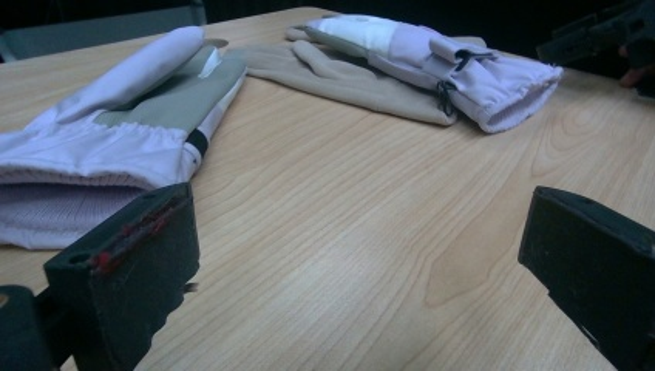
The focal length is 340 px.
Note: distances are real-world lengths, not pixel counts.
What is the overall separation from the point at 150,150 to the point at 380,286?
13.7 centimetres

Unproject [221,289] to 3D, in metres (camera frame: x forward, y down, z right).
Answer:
(0.146, 0.045, -0.046)

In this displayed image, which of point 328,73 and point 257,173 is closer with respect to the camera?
point 257,173

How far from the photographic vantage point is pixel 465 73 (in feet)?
0.84

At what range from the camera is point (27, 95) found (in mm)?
298

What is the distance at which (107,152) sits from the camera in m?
0.17

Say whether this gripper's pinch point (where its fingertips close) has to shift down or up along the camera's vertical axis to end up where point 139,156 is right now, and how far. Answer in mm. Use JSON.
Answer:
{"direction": "up", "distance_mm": 22}

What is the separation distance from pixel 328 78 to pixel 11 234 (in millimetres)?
272

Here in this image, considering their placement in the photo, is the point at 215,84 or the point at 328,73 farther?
the point at 328,73

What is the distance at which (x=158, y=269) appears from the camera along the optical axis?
0.07 meters

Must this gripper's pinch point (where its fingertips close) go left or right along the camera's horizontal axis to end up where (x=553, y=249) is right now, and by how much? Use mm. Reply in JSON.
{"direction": "right", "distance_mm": 44}

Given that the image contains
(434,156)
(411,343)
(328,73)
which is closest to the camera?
(411,343)

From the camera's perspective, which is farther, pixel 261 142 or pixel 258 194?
pixel 261 142

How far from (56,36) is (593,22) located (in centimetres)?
116.2

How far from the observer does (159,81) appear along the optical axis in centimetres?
24.1

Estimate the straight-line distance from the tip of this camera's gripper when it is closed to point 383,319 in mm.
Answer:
54

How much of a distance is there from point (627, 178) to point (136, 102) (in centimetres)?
33.1

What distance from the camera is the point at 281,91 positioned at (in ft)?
1.01

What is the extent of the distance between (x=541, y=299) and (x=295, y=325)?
0.11m

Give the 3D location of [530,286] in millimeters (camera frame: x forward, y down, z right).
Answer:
(149, 45, 91)

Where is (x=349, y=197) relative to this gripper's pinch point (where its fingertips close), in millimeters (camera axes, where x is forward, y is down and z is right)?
(82, -1, 3)

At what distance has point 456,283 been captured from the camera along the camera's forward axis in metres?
0.15

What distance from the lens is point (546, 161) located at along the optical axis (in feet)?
0.74

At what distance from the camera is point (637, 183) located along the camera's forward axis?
20.9 cm

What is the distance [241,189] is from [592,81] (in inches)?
14.39

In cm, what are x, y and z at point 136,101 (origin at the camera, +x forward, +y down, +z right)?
(23.4, -5.9, -13.4)

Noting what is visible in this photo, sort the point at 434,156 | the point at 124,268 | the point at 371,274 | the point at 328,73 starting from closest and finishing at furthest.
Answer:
the point at 124,268, the point at 371,274, the point at 434,156, the point at 328,73
